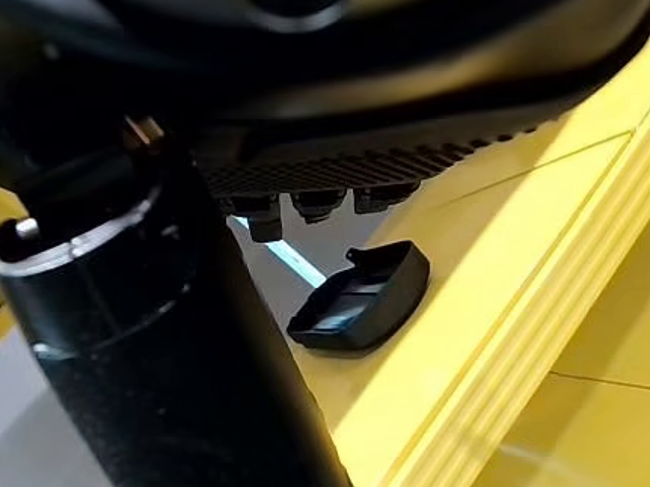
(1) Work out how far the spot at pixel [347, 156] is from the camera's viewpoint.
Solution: Close to 2.8 inches.
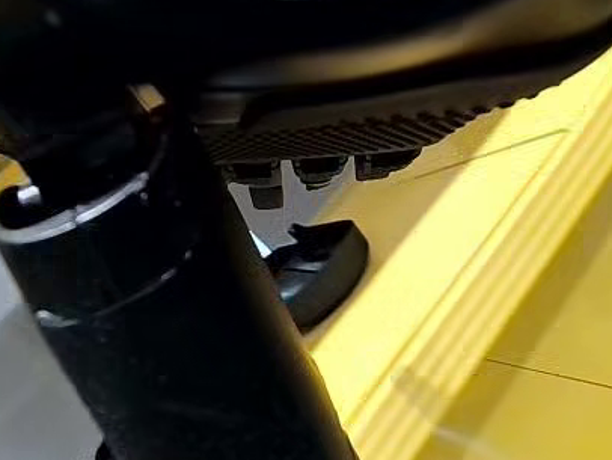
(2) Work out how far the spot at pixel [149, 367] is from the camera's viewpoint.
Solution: Close to 2.4 inches.
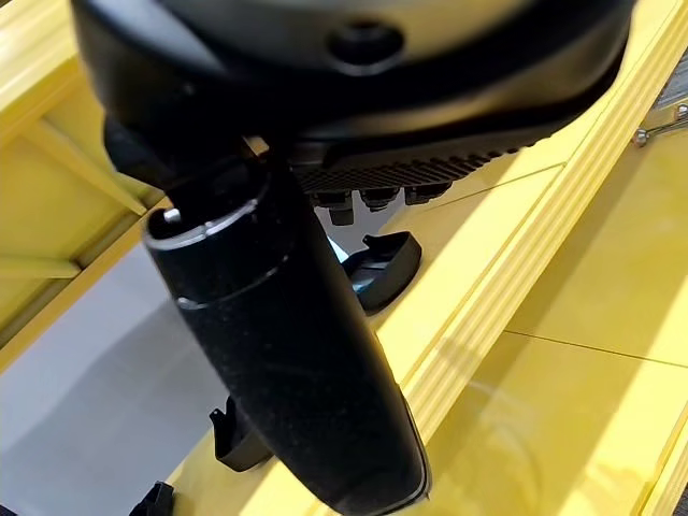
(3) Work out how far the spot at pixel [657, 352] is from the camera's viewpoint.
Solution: Close to 20.4 inches.
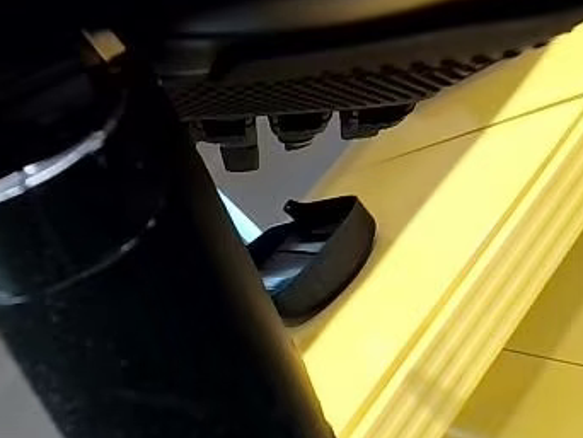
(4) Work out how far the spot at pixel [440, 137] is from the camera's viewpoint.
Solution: Close to 21.8 inches.
